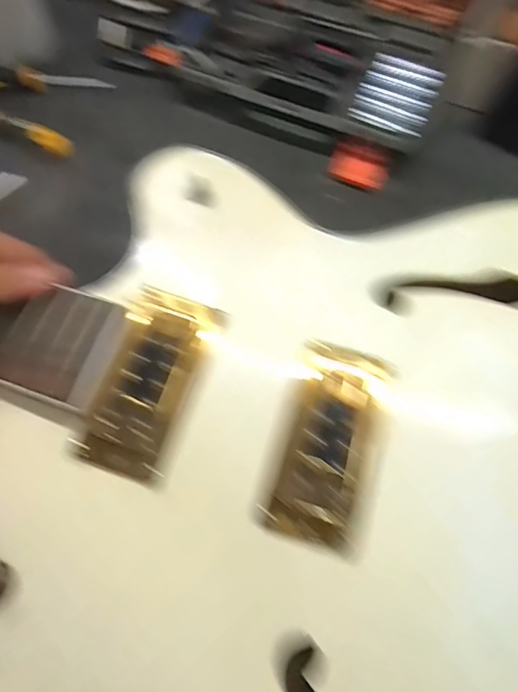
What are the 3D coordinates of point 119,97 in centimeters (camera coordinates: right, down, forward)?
(-14.0, -25.0, 43.4)

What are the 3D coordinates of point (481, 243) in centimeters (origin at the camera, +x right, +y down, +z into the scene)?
(13.7, -6.3, 26.5)

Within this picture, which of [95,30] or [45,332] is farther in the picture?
[95,30]

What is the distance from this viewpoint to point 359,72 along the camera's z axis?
43.1 centimetres

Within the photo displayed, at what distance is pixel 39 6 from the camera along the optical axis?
0.410 meters

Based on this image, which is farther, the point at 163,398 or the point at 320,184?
the point at 320,184

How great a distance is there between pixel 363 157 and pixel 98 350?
31.3cm

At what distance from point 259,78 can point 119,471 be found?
0.381 metres

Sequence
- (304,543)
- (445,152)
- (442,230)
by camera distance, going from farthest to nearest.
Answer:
1. (445,152)
2. (442,230)
3. (304,543)

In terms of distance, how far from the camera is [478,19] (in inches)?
17.43

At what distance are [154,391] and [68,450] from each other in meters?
0.049

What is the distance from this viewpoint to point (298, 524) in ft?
0.626

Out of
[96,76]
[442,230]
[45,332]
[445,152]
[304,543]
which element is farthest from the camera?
[96,76]

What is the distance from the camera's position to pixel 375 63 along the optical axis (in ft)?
1.415

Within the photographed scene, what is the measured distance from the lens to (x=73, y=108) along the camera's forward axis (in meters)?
0.437

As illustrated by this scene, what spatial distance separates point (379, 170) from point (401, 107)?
6.8cm

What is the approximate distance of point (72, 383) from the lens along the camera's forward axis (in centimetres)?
20.5

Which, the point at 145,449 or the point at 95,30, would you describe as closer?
the point at 145,449

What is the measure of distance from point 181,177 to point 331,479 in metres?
0.193

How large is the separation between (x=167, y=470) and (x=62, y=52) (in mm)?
480

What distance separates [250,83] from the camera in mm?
406

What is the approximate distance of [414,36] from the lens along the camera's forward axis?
45.9 cm

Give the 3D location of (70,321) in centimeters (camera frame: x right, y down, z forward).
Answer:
(-9.4, -1.2, 21.4)
